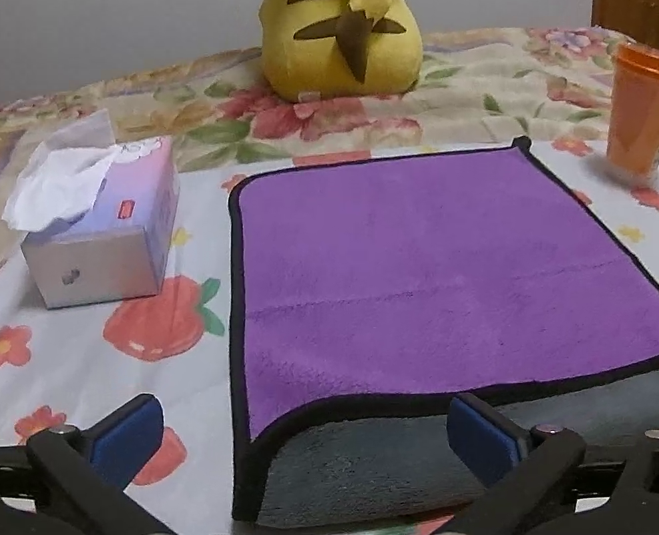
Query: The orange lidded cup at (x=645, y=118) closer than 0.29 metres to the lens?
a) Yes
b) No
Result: b) No
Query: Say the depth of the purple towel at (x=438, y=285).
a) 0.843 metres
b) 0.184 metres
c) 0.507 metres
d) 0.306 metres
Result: d) 0.306 metres
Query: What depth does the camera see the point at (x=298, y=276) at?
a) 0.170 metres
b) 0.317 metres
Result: b) 0.317 metres
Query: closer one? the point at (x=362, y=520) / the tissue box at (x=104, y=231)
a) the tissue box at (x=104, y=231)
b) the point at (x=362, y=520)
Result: b) the point at (x=362, y=520)
